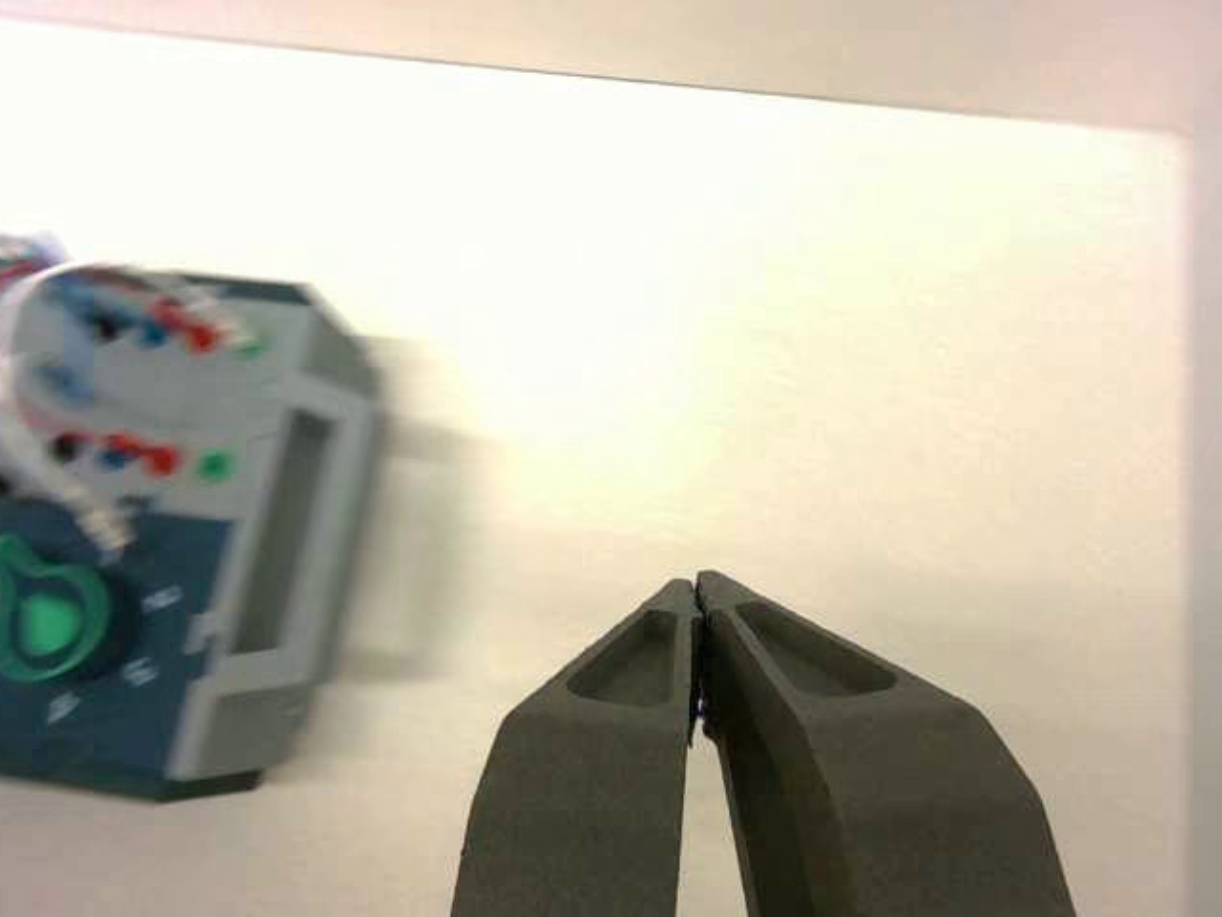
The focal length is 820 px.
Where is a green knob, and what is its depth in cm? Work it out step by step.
Location: (48, 612)
Edge pixels: (41, 559), (51, 677)
Span in pixels = sqrt((51 - 41)**2 + (677 - 559)**2) = 118 px
True span ~ 4.6 cm
Depth = focal length * true span / span in pixels = 820 * 4.6 / 118 = 32.0 cm
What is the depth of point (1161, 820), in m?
0.355
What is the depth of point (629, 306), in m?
0.441
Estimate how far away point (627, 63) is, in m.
0.467
